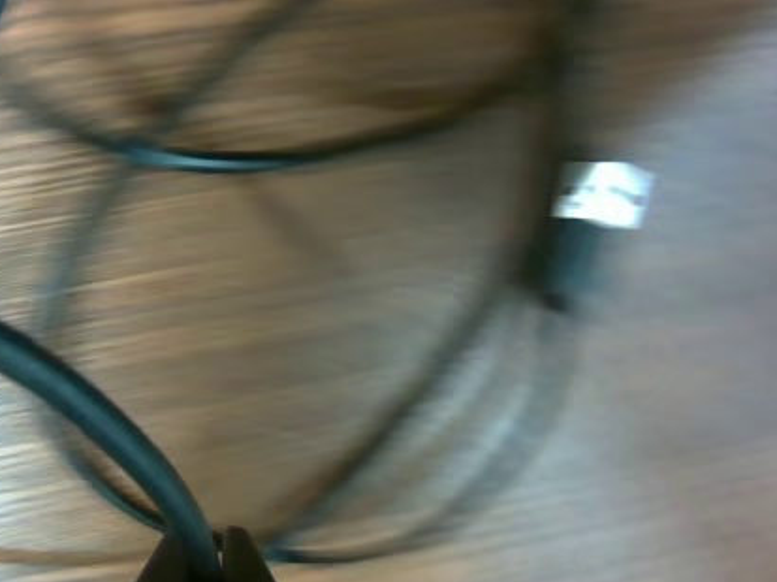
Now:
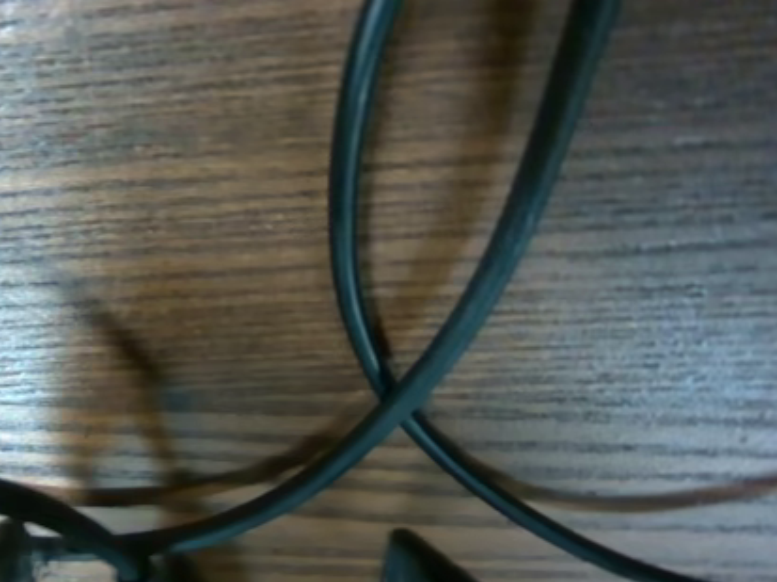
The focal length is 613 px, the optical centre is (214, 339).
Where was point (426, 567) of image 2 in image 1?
on the gripper
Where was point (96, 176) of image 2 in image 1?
out of view
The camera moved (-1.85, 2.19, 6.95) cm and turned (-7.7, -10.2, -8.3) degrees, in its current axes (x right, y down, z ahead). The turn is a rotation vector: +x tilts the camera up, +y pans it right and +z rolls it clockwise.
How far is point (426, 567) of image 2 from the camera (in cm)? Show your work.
Same point in image 1: it moves with the camera, so can't triangulate
Depth by eye: about 7.8 cm
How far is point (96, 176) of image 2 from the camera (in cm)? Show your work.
Same point in image 1: out of view, so can't triangulate
Depth by eye: about 7.7 cm
